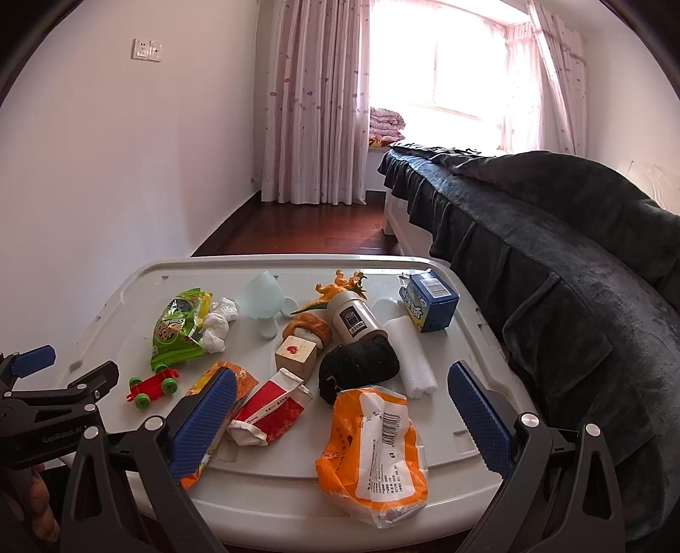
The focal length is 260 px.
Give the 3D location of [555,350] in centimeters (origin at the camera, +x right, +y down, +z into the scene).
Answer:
(25.5, 6.6, 23.1)

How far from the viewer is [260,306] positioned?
0.32 meters

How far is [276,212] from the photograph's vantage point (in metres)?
1.77

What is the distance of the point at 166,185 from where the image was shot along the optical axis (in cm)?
76.2

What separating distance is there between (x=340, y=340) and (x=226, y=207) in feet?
4.57

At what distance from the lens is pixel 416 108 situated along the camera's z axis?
193.3cm

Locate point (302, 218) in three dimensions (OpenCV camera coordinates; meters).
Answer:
(-0.272, -0.520, 1.693)

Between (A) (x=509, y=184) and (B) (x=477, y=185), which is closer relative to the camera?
(A) (x=509, y=184)

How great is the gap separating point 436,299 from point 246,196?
1775 millimetres

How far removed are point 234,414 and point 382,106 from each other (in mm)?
2382

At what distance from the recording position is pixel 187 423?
0.215ft

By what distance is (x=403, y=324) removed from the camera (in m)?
0.33

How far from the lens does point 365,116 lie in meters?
1.57

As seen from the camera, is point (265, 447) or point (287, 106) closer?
point (265, 447)

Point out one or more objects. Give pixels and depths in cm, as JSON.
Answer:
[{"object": "red-and-white carton", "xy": [270, 411], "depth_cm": 20.5}, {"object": "cup", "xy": [355, 319], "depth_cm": 29.3}, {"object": "orange drink pouch", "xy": [244, 380], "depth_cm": 22.4}, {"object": "red car", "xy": [151, 385], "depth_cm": 22.2}, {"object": "dark-covered bed", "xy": [552, 256], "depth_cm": 25.8}, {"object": "crumpled tissue", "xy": [217, 326], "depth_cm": 30.1}]

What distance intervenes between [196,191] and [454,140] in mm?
2358

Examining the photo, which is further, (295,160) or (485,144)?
(485,144)

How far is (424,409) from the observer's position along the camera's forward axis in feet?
0.80
